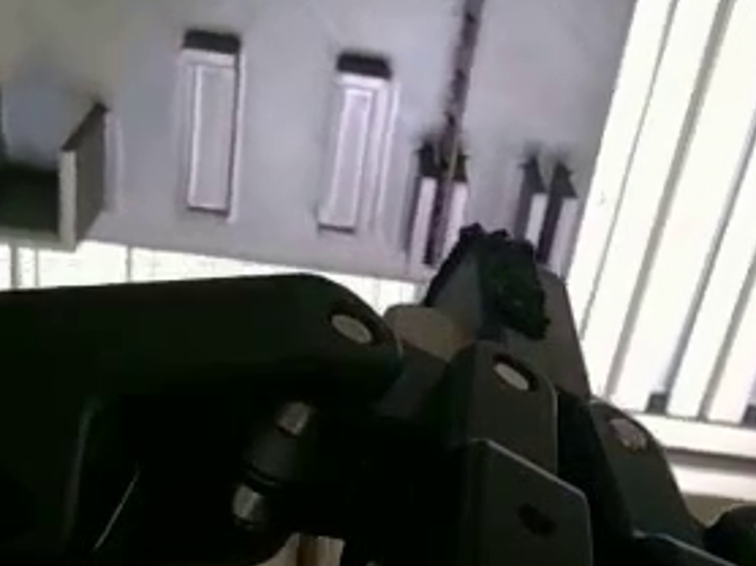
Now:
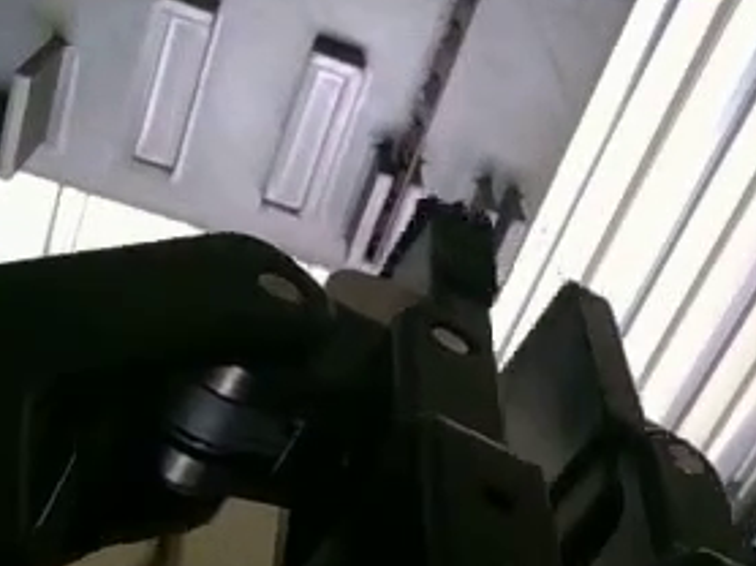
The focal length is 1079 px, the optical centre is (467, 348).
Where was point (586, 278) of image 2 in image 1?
[654, 239]
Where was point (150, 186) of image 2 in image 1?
[210, 232]
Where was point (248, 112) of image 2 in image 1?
[289, 143]
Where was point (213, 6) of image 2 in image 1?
[234, 48]
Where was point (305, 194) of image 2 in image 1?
[357, 212]
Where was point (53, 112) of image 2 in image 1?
[106, 179]
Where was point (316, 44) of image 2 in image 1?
[340, 64]
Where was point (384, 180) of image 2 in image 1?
[430, 184]
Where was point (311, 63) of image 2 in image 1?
[338, 84]
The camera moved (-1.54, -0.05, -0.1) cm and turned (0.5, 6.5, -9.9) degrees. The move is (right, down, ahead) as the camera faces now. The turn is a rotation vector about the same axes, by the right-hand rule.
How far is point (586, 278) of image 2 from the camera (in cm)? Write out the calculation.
Match in image 1: (654, 239)
Lens distortion: small
Corrected for the turn = (654, 239) rotated by (-0.5, -6.5, 9.9) degrees = (545, 273)
Parallax in x = 545 - 586 = -41 px
Pixels from centre = 545 - 467 = 78 px
Depth = (focal length * move right - pixels from centre * move ahead) / parallax = (1079 * (-1.54) - 78 * (-0.1)) / (-41) = (-1661.66 - (-7.8)) / (-41) = -1653.86 / (-41) = 40.3 cm
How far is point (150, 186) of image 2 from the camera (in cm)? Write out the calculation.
Match in image 1: (210, 232)
Lens distortion: small
Corrected for the turn = (210, 232) rotated by (-0.5, -6.5, 9.9) degrees = (102, 183)
Parallax in x = 102 - 150 = -48 px
Pixels from centre = 102 - 467 = -365 px
Depth = (focal length * move right - pixels from centre * move ahead) / parallax = (1079 * (-1.54) - (-365) * (-0.1)) / (-48) = (-1661.66 - 36.5) / (-48) = -1698.16 / (-48) = 35.4 cm
